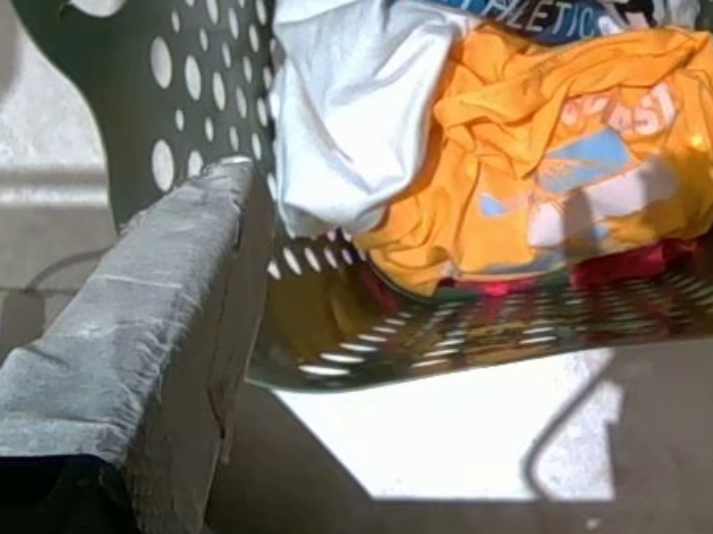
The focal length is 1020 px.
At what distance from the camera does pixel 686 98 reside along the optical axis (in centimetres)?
50.0

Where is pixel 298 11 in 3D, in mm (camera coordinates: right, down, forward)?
(-28, -128, 524)

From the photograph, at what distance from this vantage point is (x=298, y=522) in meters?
0.668

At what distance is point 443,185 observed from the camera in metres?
0.516

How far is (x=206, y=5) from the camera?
460 millimetres

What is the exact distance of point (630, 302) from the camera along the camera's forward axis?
468 millimetres

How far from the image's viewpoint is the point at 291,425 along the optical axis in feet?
2.192

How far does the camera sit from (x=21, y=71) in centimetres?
71.1

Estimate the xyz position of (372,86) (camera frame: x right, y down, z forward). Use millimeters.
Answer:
(9, -85, 487)

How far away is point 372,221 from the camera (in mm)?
502

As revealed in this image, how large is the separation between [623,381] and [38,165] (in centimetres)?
39.8

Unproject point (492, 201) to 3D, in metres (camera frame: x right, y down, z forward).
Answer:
(0.070, -0.033, 0.522)

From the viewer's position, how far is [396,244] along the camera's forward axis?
537 mm

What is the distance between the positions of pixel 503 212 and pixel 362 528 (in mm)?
247

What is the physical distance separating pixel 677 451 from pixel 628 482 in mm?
37

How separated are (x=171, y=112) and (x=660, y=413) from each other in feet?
1.200

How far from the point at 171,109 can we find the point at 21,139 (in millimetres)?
322

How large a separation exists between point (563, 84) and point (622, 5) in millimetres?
52
